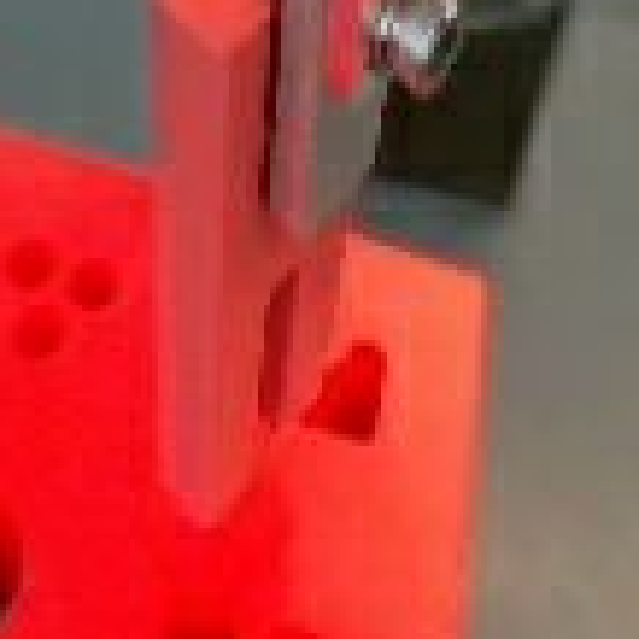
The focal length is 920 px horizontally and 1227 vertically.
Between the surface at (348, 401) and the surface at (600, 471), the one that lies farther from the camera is the surface at (600, 471).
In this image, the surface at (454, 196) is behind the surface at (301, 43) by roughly 26.0 centimeters.
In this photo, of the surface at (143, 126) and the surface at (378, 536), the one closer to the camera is the surface at (378, 536).
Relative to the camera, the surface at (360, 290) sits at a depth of 27.7 centimeters.
